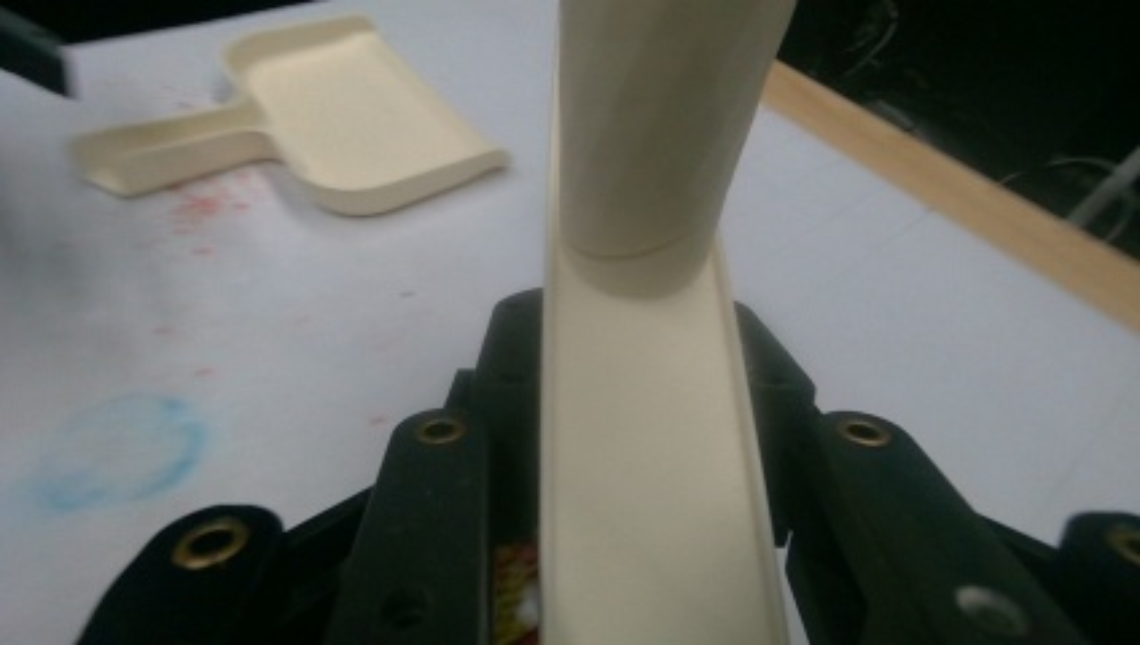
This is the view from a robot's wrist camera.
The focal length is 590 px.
**Question:** For a 0.01 meters opening, is the handle at (135, 157) narrow enough?
A) Yes
B) No
**Answer:** B)

**Question:** Estimate depth: the handle at (135, 157).
A) 0.14 meters
B) 0.04 meters
C) 0.08 meters
D) 0.27 meters
**Answer:** D)

**Question:** camera to the cream dustpan distance pls
A) 3.39 meters
B) 0.72 meters
C) 0.33 meters
D) 1.57 meters
**Answer:** C)

